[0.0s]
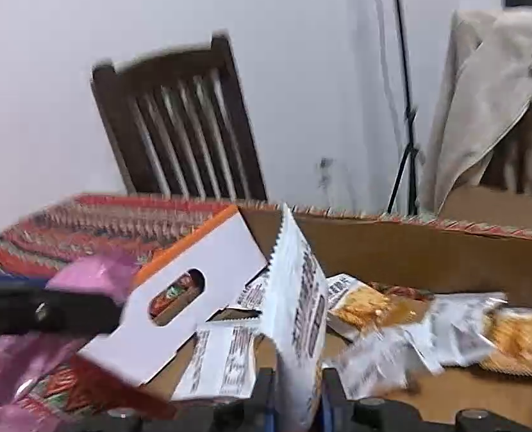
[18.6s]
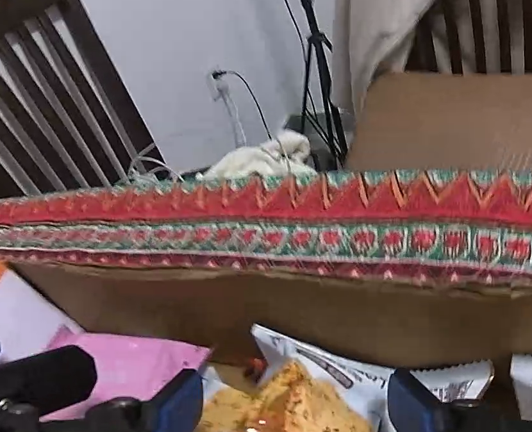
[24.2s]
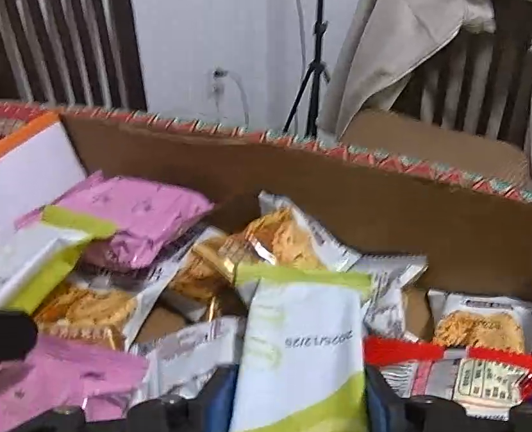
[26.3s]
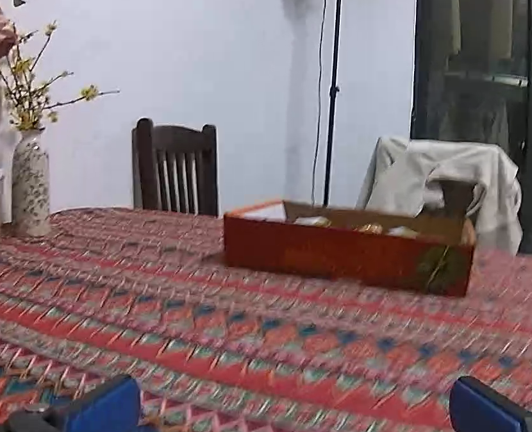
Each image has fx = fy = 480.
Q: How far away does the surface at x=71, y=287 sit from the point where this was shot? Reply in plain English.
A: The estimated depth of the surface at x=71, y=287 from the camera is 504 mm.
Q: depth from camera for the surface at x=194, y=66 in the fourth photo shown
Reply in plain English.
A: In camera coordinates, the surface at x=194, y=66 in the fourth photo shown has a depth of 1465 mm.
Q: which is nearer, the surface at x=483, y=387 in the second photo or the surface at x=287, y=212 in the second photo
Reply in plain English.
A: Looking at the surface at x=483, y=387 in the second photo and the surface at x=287, y=212 in the second photo, the camera sits closer to the surface at x=483, y=387 in the second photo.
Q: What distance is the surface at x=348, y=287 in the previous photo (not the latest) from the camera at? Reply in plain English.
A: The distance between the lens and the surface at x=348, y=287 in the previous photo (not the latest) is 160 mm.
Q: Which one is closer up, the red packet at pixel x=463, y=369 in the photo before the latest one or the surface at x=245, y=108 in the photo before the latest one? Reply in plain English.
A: Out of the red packet at pixel x=463, y=369 in the photo before the latest one and the surface at x=245, y=108 in the photo before the latest one, closest to the camera is the red packet at pixel x=463, y=369 in the photo before the latest one.
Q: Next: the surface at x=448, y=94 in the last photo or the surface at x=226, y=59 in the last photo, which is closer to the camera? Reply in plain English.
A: Between the surface at x=448, y=94 in the last photo and the surface at x=226, y=59 in the last photo, the one closer to the camera is the surface at x=226, y=59 in the last photo.
